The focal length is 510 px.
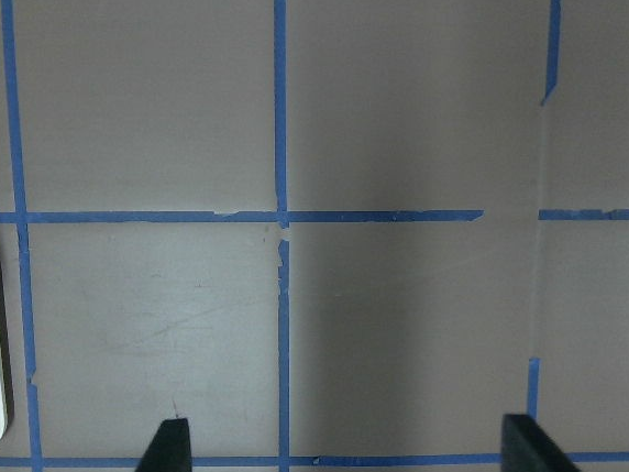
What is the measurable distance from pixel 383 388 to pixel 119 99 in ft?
1.19

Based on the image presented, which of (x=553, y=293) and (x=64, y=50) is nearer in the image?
(x=64, y=50)

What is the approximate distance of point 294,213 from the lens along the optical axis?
18.53 inches

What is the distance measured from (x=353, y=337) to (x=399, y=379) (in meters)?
0.06

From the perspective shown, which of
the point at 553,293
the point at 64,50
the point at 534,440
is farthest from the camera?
the point at 553,293

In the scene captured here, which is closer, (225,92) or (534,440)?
(534,440)

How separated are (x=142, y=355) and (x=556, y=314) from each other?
0.40 meters

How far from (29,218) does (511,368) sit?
0.47 m

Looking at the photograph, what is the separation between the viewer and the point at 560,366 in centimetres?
49.4

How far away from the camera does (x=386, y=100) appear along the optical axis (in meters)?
0.46

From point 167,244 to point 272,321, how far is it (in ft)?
0.40

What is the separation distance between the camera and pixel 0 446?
19.06 inches

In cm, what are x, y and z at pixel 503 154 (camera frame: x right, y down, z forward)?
(17.2, -7.4, 47.2)

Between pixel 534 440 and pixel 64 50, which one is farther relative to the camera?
pixel 64 50

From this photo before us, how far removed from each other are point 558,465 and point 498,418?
41.9 cm

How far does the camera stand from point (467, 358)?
0.49 m

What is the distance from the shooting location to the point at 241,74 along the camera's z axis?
45.7cm

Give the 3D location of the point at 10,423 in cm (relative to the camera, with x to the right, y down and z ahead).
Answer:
(-29.4, 18.1, 48.2)

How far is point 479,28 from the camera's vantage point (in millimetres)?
459

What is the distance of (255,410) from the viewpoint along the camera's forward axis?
48.8 centimetres

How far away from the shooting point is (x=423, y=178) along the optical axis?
47.1 centimetres

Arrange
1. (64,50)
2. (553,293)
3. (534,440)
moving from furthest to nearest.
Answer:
(553,293) → (64,50) → (534,440)

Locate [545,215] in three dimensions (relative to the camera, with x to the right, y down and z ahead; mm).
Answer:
(215, -19, 479)
